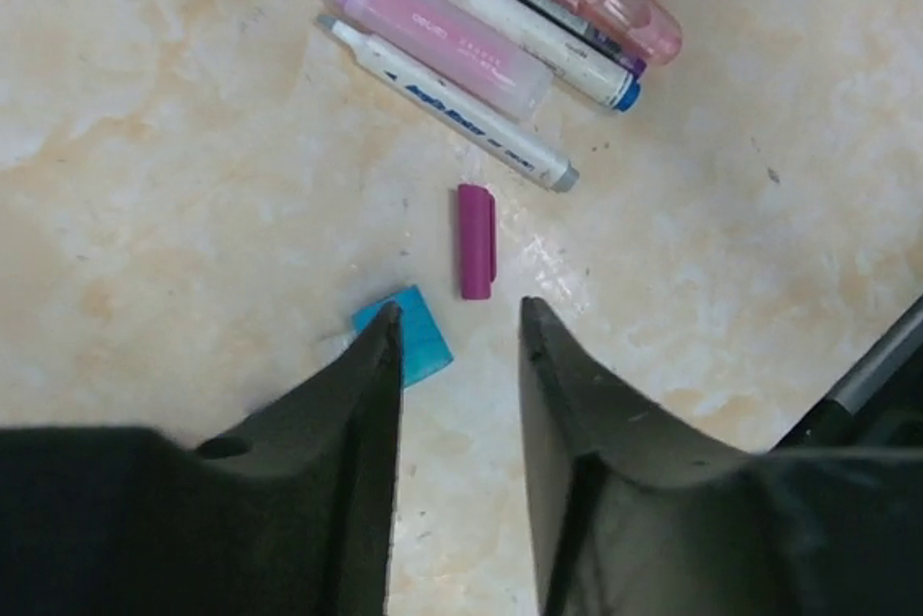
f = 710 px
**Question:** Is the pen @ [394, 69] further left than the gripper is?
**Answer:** yes

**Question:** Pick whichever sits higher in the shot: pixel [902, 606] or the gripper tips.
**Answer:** the gripper tips

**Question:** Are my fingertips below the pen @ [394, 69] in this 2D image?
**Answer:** yes

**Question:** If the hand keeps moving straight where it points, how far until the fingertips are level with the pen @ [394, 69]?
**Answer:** 12.4 centimetres

